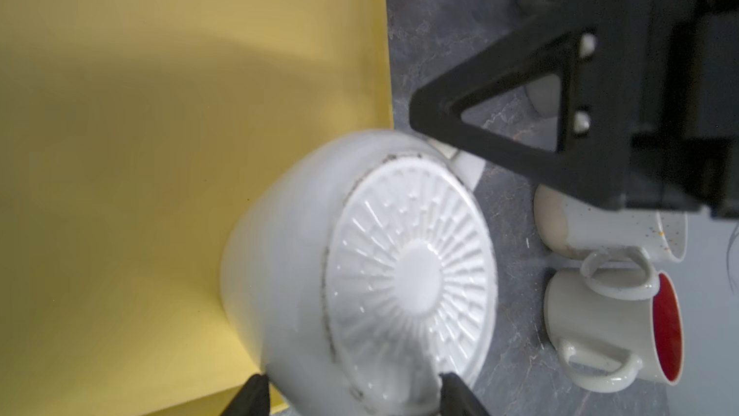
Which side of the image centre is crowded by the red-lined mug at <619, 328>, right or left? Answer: right
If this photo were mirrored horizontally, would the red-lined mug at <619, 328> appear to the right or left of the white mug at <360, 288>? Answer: left
